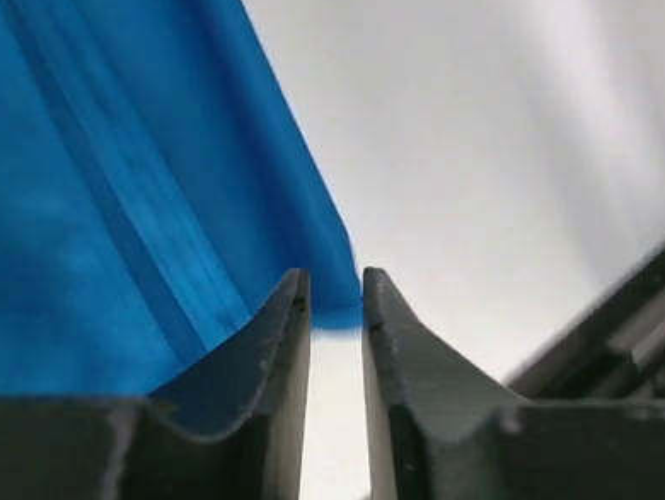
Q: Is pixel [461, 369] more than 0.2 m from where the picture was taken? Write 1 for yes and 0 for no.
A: 0
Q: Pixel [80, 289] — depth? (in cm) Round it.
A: 23 cm
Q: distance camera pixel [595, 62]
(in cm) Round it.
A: 33 cm
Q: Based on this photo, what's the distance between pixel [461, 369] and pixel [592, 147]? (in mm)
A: 278 mm
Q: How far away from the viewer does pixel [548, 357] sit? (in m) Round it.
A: 0.34 m
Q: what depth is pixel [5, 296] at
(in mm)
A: 223 mm
